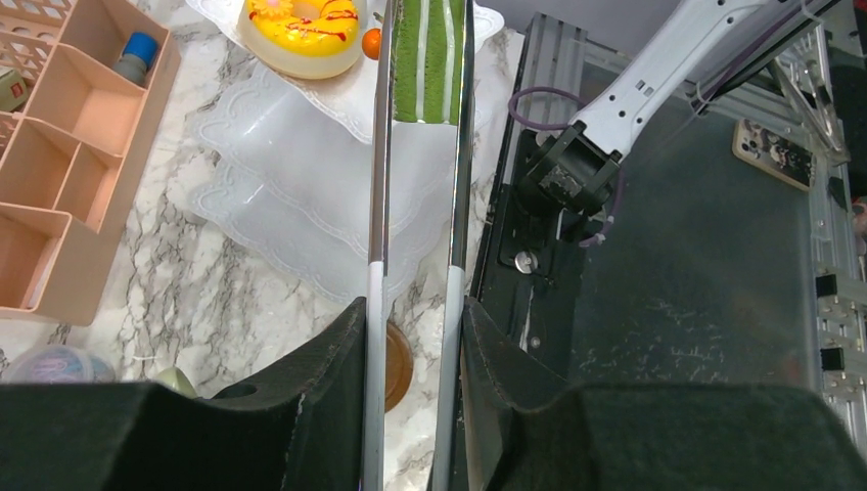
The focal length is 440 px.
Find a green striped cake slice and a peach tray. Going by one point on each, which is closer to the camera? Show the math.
Green striped cake slice: at (428, 28), depth ≈ 13.9 cm
Peach tray: at (77, 138), depth ≈ 40.3 cm
Compare the depths: 13.9 < 40.3
Closer to the camera: green striped cake slice
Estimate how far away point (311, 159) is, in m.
0.377
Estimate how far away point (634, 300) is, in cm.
57.4
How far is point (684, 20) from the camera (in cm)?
39.6
